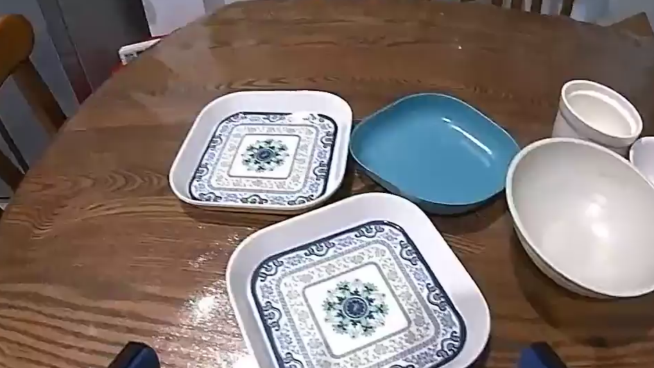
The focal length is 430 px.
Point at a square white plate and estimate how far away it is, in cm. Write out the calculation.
Location: (354, 302)
Edge pixels: (252, 352), (457, 257)
Size in the image = sqrt((457 - 252)**2 + (352 - 257)**2) = 226 px
Physical size ~ 14.9 cm
Distance = focal length * physical size / size in the image = 430 * 14.9 / 226 = 28.3 cm
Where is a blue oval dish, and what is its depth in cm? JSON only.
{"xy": [435, 151], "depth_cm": 36.1}
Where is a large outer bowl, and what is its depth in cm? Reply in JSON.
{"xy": [593, 223], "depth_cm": 30.0}
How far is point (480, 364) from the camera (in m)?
0.248
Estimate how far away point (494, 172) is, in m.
0.339
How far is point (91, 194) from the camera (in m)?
0.348
